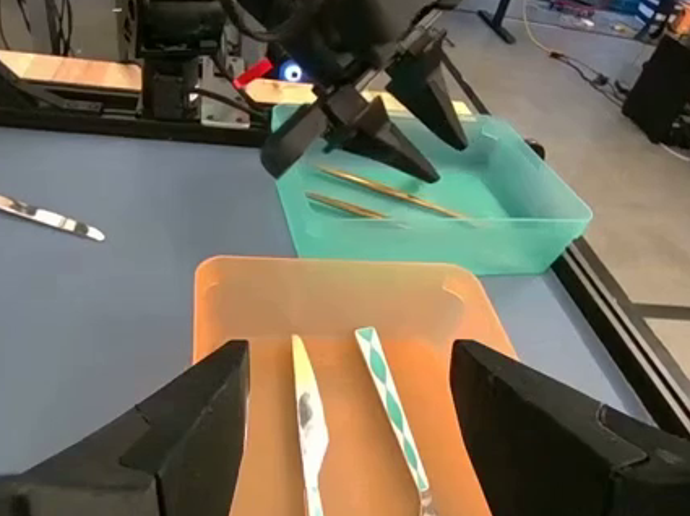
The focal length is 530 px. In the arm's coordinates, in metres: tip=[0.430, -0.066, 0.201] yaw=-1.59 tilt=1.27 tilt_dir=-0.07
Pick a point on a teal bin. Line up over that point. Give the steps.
Teal bin: pixel (536, 232)
Spot straight below the gripper: below the picture
Error right in the picture ≈ 0.198 m
Error up in the picture ≈ 0.293 m
Picture right, in the arm's axes = (cos(yaw), sin(yaw)) = (cos(-1.59), sin(-1.59)) = (-0.019, -1.000)
Picture up, in the arm's axes = (-sin(yaw), cos(yaw)) = (1.000, -0.019)
Move = error right × picture right + error up × picture up = 0.198 × (-0.019, -1.000) + 0.293 × (1.000, -0.019) = (0.289, -0.204) m
Goal = tip + move = (0.430, -0.066) + (0.289, -0.204) = (0.719, -0.270) m
Length of the move = √(0.289² + (-0.204)²) = 0.354 m
Lined up before the move (within 0.02 m)? 0.354 ≥ 0.02, so no
